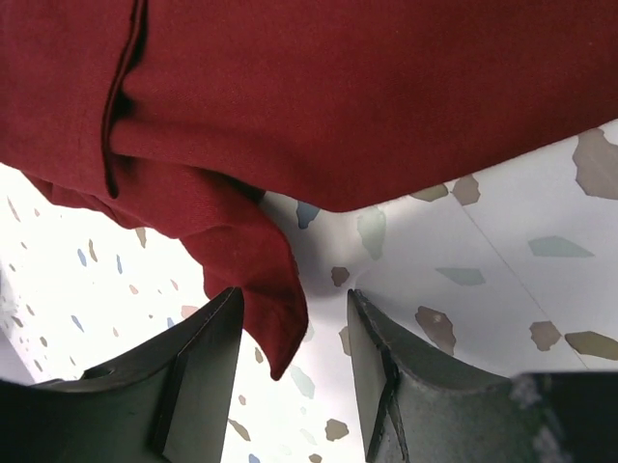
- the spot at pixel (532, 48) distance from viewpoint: 92 millimetres
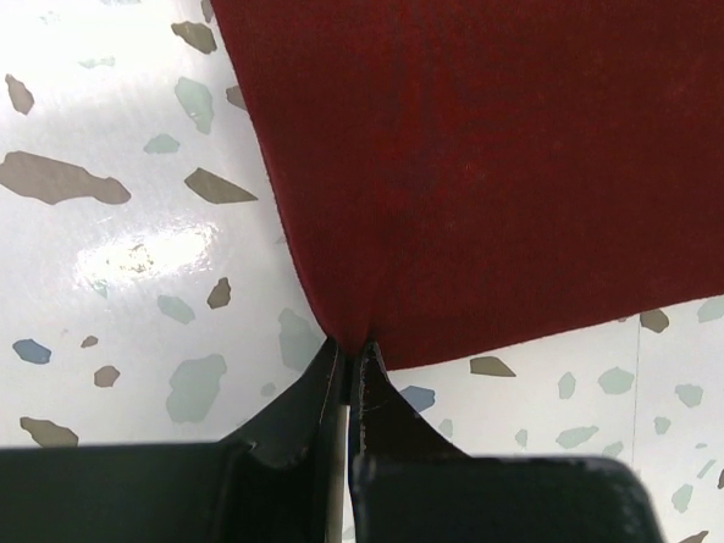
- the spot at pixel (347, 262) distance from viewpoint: 142 millimetres
